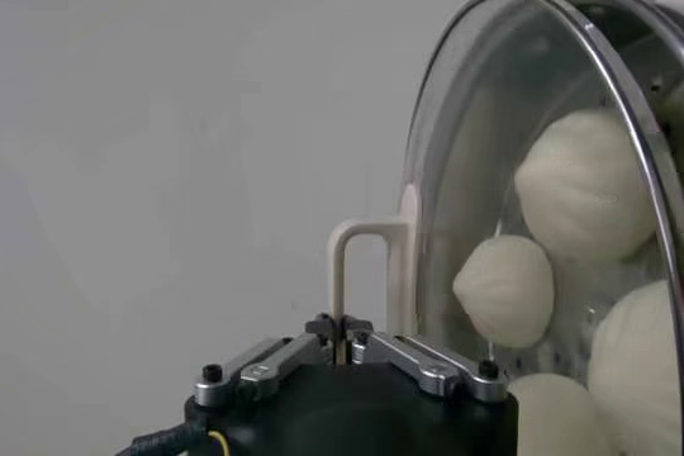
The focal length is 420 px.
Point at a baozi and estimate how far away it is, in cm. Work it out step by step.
Location: (504, 280)
Edge pixels: (503, 236), (503, 345)
Span in the image = 345 - 236 = 109 px
True span: about 7.3 cm
Distance = focal length * true span / span in the image = 420 * 7.3 / 109 = 28.1 cm
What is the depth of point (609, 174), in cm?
21.8
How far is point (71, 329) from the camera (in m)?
0.56
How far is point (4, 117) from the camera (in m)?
0.55
